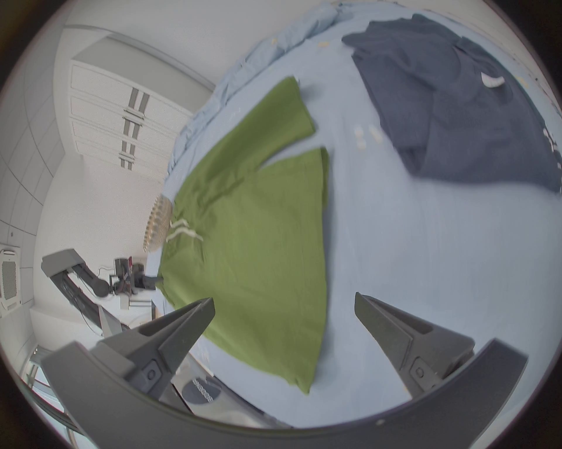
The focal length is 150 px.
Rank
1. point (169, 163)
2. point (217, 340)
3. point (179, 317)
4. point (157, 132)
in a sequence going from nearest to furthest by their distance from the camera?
point (179, 317), point (217, 340), point (169, 163), point (157, 132)

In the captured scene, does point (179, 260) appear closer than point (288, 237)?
No

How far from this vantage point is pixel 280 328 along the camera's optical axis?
13.0cm

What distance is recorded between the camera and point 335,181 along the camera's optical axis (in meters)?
0.145

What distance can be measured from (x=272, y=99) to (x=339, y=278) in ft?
0.815

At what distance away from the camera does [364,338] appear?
9.3cm

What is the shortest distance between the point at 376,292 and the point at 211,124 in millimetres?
789

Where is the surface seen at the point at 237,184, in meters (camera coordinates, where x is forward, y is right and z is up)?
(0.244, -0.070, 0.067)

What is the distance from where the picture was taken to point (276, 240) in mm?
160

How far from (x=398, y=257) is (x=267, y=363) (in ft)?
0.502

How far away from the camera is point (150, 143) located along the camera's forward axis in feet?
4.091

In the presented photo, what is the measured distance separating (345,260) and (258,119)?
0.225 metres

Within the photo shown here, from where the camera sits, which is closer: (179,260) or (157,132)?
(179,260)

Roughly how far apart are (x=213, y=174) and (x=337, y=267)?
0.862ft

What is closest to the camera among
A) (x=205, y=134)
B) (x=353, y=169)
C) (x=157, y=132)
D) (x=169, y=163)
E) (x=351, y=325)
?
(x=351, y=325)

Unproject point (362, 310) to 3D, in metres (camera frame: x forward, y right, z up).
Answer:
(0.077, 0.050, -0.052)

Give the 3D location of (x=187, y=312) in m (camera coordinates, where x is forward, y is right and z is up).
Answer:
(0.069, -0.052, -0.049)

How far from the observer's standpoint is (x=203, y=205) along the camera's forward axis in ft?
0.921

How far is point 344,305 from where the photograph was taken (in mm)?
111

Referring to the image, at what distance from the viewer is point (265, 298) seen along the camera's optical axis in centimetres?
15.5

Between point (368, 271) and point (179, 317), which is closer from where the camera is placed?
point (179, 317)

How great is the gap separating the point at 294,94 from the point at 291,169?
13.3 cm

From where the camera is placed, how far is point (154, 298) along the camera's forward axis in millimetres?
567
